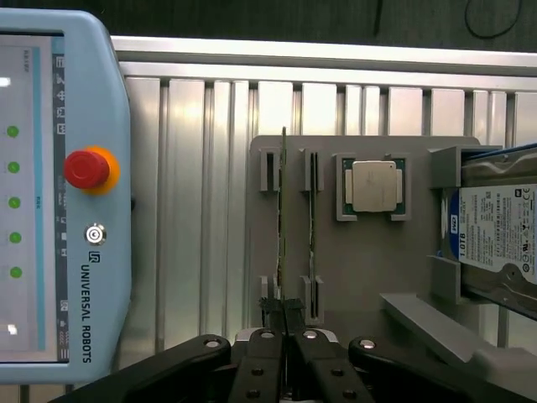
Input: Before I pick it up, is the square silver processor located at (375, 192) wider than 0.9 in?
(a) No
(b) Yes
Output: (b)
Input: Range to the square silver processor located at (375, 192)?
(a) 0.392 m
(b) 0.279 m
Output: (b)
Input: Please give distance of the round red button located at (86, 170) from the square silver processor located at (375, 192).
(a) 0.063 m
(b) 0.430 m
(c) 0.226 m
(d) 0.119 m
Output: (c)
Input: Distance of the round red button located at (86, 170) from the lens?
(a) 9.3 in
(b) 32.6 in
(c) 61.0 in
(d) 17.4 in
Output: (a)
